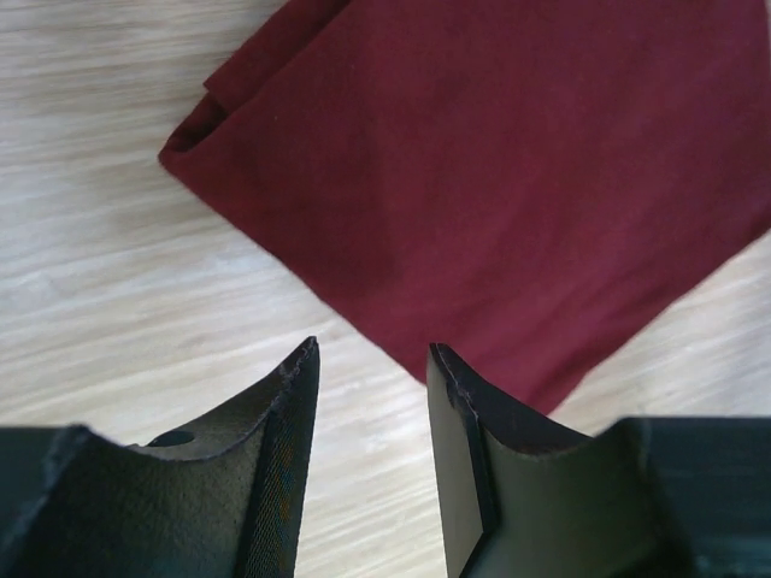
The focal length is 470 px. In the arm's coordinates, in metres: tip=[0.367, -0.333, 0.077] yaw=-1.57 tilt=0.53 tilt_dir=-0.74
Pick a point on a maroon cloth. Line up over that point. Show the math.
Maroon cloth: at (501, 180)
Going straight down, the gripper lands at: (331, 282)
Offset right in the image: about 0.068 m
Offset up in the image: about 0.038 m
Image right, in the arm's axes = (cos(yaw), sin(yaw)) = (cos(-1.57), sin(-1.57)) = (0.001, -1.000)
Image up, in the arm's axes = (-sin(yaw), cos(yaw)) = (1.000, 0.001)
Move = offset right * image right + offset up * image up = 0.068 * (0.001, -1.000) + 0.038 * (1.000, 0.001) = (0.038, -0.068) m
New position = tip + move = (0.367, -0.333) + (0.038, -0.068) = (0.405, -0.401) m
Distance to move = sqrt(0.038^2 + (-0.068)^2) = 0.078 m
Lined up before moving (within 0.02 m)? 0.078 >= 0.02, so no
